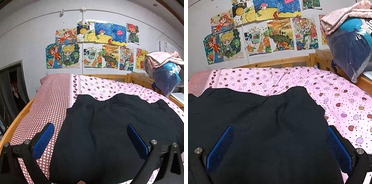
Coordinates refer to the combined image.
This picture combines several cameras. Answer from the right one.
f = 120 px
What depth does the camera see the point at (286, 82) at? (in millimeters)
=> 579
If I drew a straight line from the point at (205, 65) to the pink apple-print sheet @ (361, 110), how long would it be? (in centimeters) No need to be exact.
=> 153
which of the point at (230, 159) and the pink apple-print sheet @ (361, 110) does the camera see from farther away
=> pink apple-print sheet @ (361, 110)
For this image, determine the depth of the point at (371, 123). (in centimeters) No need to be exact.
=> 21
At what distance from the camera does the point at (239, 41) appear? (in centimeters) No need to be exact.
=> 110
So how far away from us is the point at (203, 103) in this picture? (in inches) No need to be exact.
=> 9
